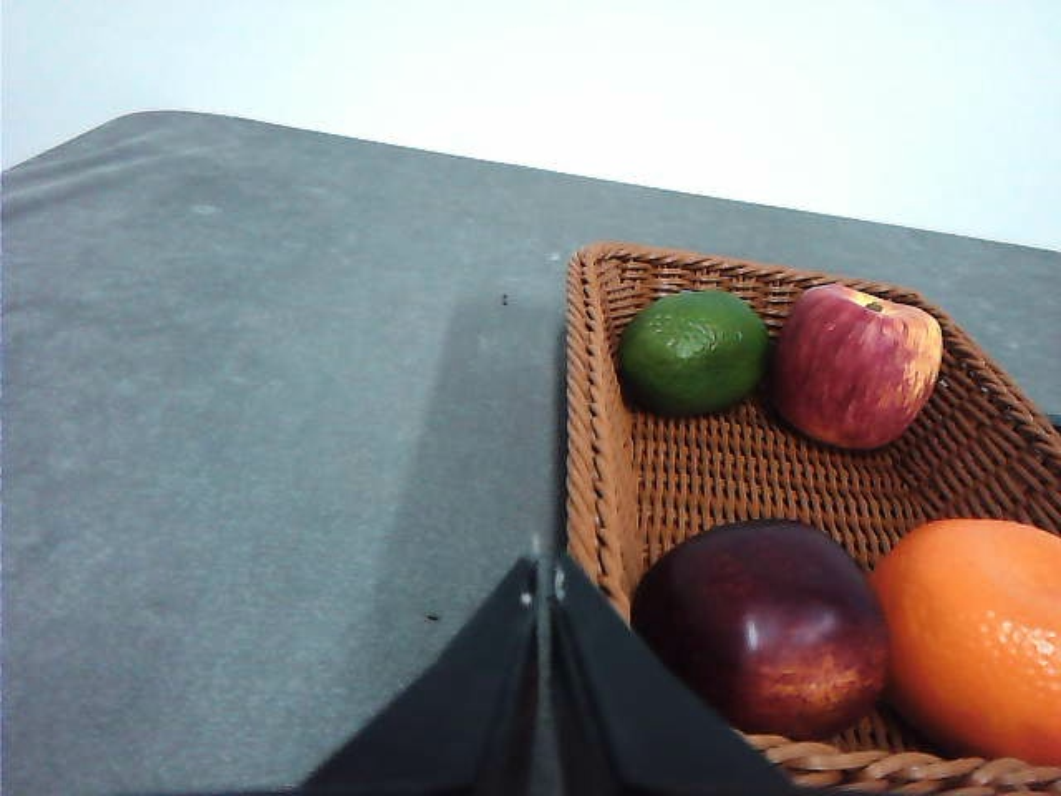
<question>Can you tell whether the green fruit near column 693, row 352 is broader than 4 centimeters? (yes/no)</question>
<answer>yes</answer>
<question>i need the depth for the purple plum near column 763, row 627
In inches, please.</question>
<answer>~7.5 inches</answer>
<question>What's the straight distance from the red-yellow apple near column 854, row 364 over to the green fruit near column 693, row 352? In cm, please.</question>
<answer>~6.8 centimeters</answer>
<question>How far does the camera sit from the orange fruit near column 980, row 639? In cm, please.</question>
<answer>~20.2 centimeters</answer>
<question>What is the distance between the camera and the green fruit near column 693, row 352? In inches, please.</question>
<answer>~13.1 inches</answer>
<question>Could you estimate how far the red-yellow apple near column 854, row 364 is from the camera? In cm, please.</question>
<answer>~32.7 centimeters</answer>
